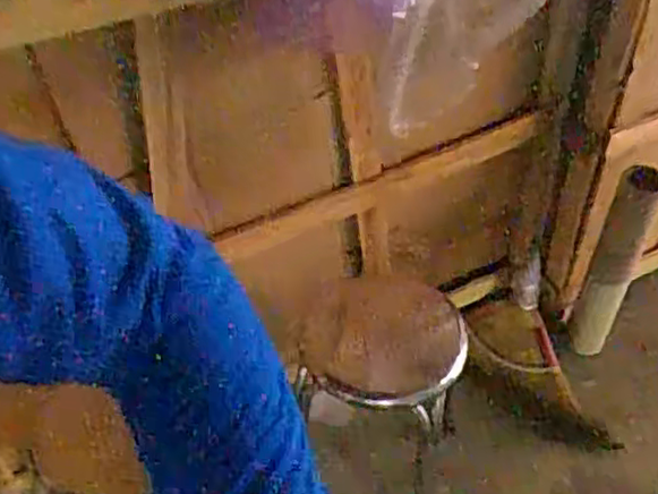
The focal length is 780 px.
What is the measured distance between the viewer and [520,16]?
1249mm

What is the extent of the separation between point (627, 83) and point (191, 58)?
2.538 feet

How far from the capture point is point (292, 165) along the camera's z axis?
135.7 cm

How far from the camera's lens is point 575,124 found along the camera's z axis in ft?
4.751

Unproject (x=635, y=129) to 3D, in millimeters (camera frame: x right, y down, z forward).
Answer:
(564, -216, 1421)

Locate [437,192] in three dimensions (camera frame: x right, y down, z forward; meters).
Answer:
(0.207, -0.105, 1.484)

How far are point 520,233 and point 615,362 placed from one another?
439 mm

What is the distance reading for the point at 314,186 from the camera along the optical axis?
53.50 inches

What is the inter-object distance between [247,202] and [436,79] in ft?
1.302

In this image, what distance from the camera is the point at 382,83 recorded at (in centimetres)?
117.4

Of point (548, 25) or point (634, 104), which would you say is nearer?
point (548, 25)

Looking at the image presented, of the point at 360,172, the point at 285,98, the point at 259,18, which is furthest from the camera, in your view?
the point at 360,172

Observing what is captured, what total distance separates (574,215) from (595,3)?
43.2 cm

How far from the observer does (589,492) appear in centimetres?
156.8

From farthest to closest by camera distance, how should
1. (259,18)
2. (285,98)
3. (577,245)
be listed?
(577,245), (285,98), (259,18)

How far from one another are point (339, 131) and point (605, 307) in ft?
2.468

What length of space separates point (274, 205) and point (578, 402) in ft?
2.611

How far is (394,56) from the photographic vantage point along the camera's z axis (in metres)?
1.093

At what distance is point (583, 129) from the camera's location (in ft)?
4.772

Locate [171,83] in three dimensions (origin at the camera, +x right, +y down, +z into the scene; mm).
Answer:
(-264, -275, 1322)

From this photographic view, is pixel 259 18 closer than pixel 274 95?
Yes

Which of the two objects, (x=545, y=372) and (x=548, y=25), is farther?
(x=545, y=372)

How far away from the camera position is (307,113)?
49.52 inches
